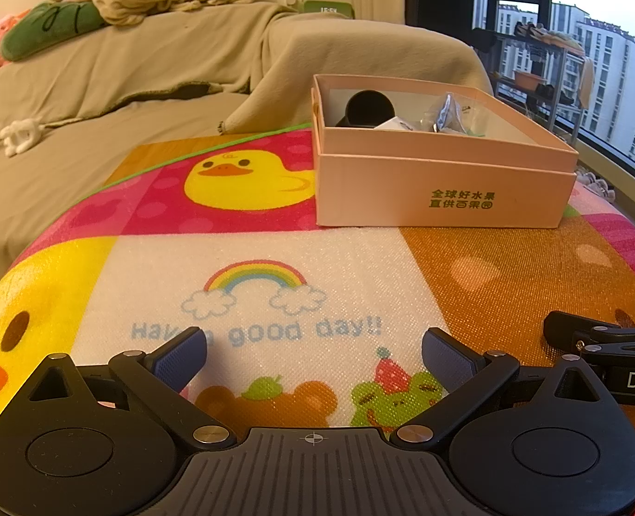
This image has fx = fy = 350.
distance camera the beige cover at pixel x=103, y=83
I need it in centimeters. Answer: 75.5
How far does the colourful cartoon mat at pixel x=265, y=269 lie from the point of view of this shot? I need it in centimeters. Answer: 19.4
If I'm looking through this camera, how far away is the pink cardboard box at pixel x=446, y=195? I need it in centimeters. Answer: 21.1
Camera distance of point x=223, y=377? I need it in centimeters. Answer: 13.9
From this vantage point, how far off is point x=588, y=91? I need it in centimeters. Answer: 144.2
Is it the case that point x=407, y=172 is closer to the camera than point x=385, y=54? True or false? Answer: true
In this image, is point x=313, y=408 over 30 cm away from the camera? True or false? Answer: false
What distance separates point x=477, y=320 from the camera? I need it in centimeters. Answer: 16.5
